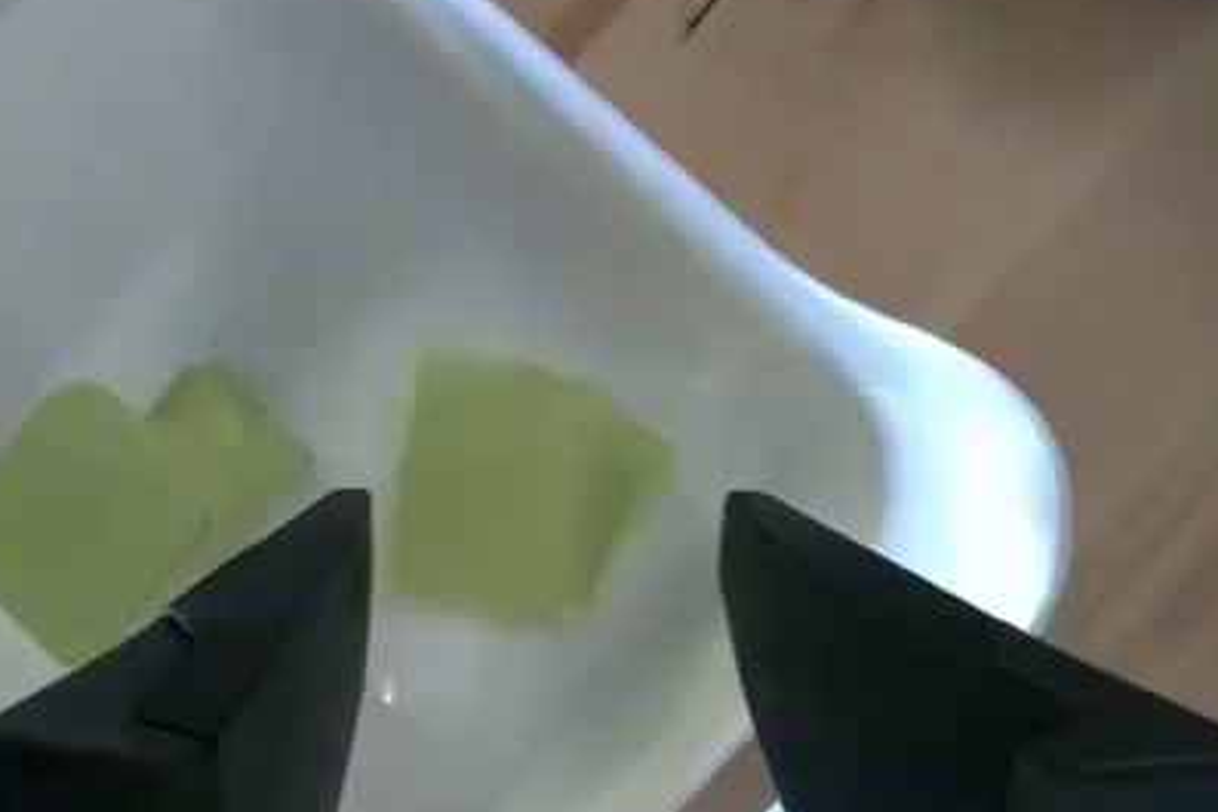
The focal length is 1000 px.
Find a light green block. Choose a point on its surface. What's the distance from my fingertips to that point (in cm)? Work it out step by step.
Where the fingertips would meet: pixel (564, 543), depth ≈ 11.0 cm
Light green block: pixel (536, 469), depth ≈ 16.5 cm
Ahead = object depth − fingertip depth = 16.5 − 11.0 = 5.5 cm
Right of the fingertips ≈ 0.1 cm
Down from the fingertips ≈ -0.3 cm
Total distance = √(ahead² + right² + down²) = √(5.5² + 0.1² + (-0.3)²) = 5.5 cm
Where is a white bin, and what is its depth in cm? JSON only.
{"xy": [106, 124], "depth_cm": 19.3}
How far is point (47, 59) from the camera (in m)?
0.193
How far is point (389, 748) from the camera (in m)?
0.196
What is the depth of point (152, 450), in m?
0.136
